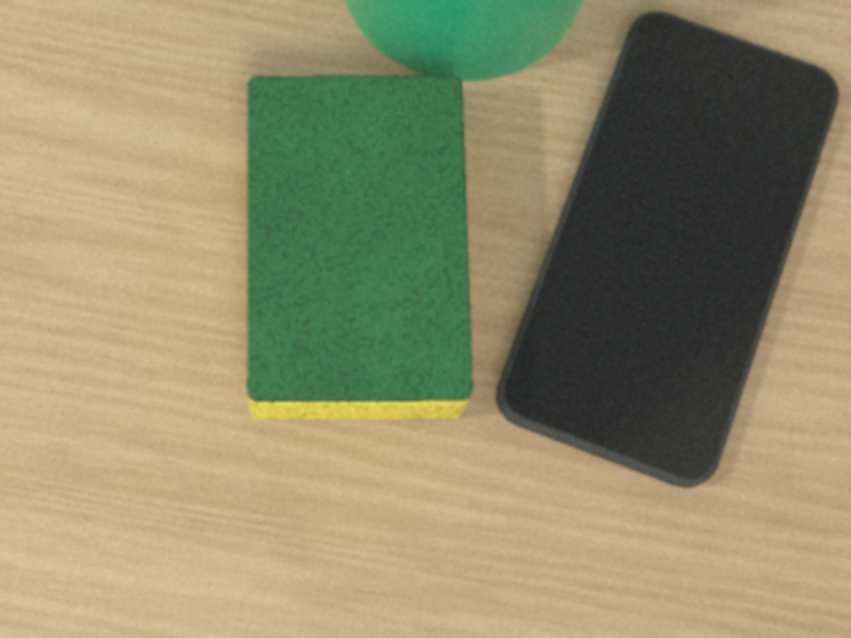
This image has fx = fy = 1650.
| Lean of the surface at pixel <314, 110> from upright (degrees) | 90 |
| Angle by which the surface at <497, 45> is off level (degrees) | 88 |
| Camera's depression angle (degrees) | 74 |
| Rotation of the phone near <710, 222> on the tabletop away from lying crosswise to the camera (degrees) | 70 |
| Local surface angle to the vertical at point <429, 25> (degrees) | 2 |
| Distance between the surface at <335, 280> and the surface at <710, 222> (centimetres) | 13.1 |
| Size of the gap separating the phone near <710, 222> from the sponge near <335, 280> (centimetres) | 1.1 |
